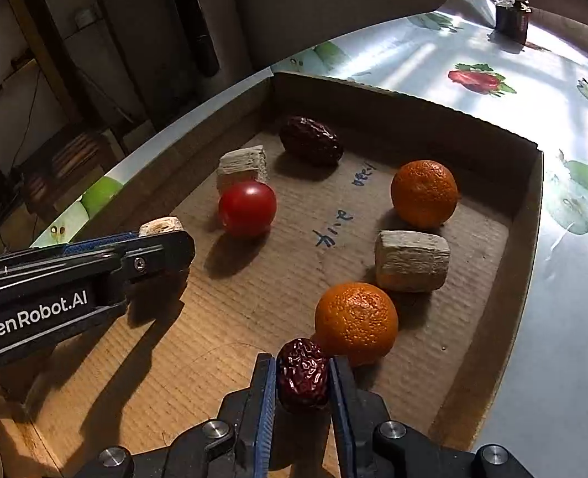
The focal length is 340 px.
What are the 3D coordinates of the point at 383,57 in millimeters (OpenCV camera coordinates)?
(98, -204, 330)

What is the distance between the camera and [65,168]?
0.920 meters

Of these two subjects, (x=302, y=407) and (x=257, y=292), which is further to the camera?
(x=257, y=292)

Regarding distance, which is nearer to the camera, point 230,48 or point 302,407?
point 302,407

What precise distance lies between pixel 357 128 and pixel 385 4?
1292 millimetres

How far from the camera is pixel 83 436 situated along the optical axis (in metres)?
0.126

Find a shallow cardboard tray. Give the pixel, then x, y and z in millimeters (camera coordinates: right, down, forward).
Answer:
(524, 248), at (103, 1, 127)

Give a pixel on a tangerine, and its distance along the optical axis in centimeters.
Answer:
(356, 322), 11.9 centimeters

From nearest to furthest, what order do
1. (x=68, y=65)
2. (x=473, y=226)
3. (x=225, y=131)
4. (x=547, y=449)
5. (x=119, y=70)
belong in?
(x=547, y=449)
(x=473, y=226)
(x=225, y=131)
(x=68, y=65)
(x=119, y=70)

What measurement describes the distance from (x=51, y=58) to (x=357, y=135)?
1.840m

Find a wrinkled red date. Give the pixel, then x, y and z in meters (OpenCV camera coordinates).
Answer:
(303,383), at (0.003, 0.051, 0.112)

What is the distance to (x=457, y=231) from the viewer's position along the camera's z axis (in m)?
0.169

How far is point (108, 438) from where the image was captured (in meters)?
0.125

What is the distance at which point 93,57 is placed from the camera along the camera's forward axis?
1.361 meters

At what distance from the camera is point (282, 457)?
11.3 cm

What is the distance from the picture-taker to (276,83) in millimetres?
248

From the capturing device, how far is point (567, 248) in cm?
15.2

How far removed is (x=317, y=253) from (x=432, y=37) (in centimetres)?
38.8

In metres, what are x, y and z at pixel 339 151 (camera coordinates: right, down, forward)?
(0.028, -0.055, 0.206)

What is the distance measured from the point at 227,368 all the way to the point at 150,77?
1.950 meters
